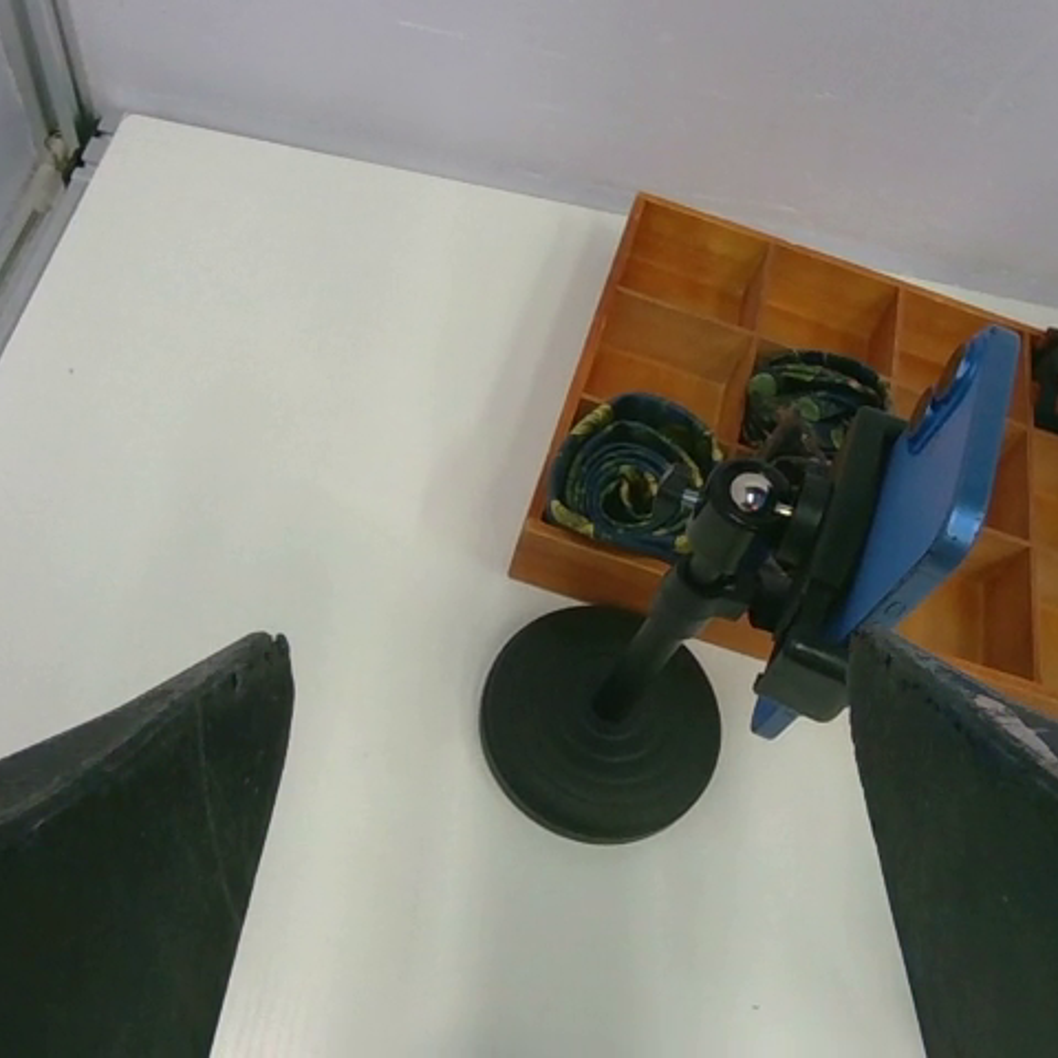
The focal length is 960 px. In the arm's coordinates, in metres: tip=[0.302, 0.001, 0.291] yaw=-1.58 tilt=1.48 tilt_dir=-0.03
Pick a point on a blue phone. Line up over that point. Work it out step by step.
Blue phone: at (944, 461)
Going straight down, the gripper lands at: (435, 965)
Gap right in the picture: about 0.089 m
Gap up in the picture: about 0.065 m
Picture right, in the arm's axes = (cos(yaw), sin(yaw)) = (cos(-1.58), sin(-1.58)) = (-0.009, -1.000)
Picture up, in the arm's axes = (-sin(yaw), cos(yaw)) = (1.000, -0.009)
Move = gap right * picture right + gap up * picture up = 0.089 * (-0.009, -1.000) + 0.065 * (1.000, -0.009) = (0.064, -0.090) m
New position = tip + move = (0.302, 0.001) + (0.064, -0.090) = (0.366, -0.089) m
Length of the move = sqrt(0.064^2 + (-0.090)^2) = 0.110 m
Lined up already (within 0.02 m)? 0.110 >= 0.02, so no
